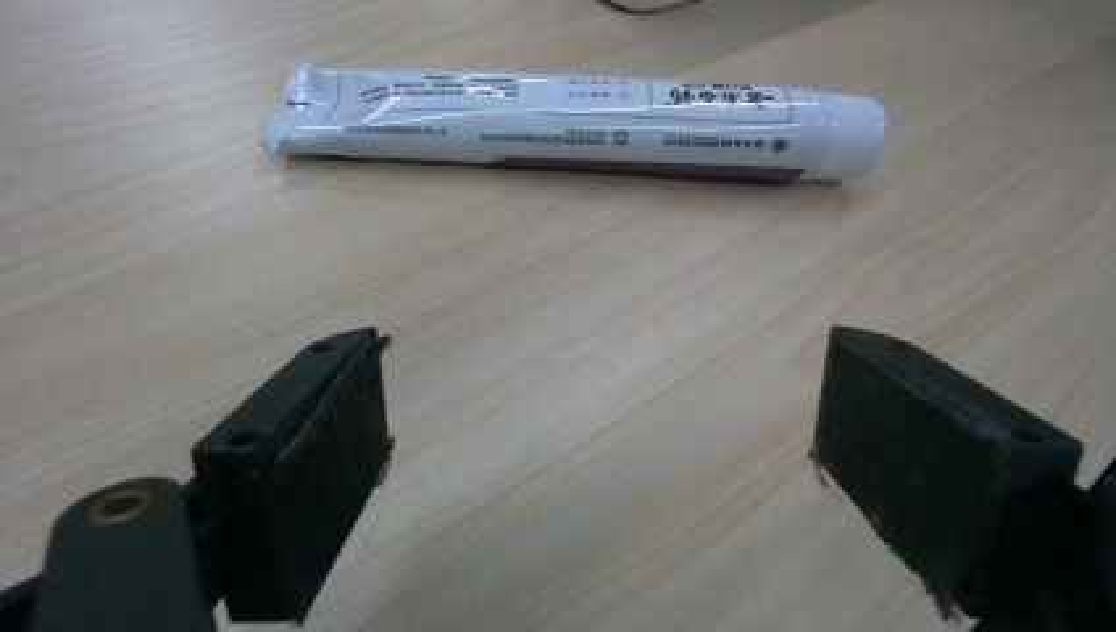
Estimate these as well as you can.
| the white toothpaste tube grip opening | 0.030 m |
| length estimate for the white toothpaste tube | 0.200 m |
| distance camera to the white toothpaste tube | 0.180 m |
